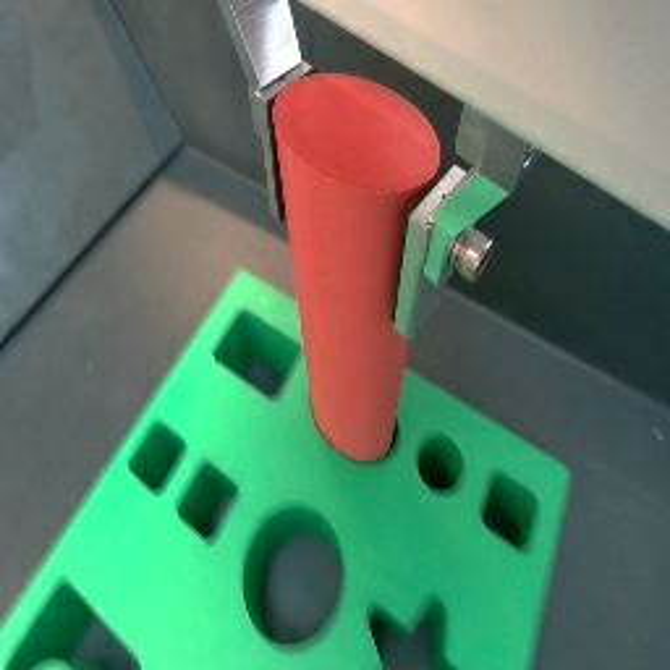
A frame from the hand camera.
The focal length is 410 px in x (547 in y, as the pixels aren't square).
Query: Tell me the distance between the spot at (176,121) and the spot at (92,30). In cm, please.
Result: 9.2
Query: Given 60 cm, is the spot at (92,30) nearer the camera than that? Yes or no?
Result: Yes.
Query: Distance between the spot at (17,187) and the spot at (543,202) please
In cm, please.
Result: 41.4
